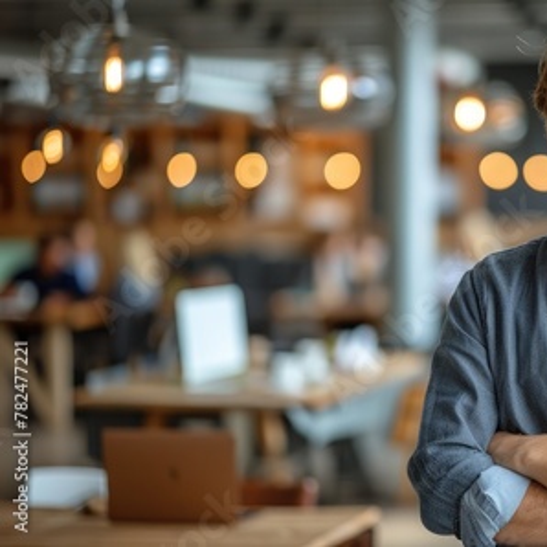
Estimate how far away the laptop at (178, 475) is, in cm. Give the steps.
Edges: (106, 477), (237, 477)
Real size ≈ 35.5 cm
Apparent size = 237 - 106 = 131 px
Focal length ≈ 1410 px
Depth = focal length · real size / apparent size = 1410 · 35.5 / 131 = 382.1 cm
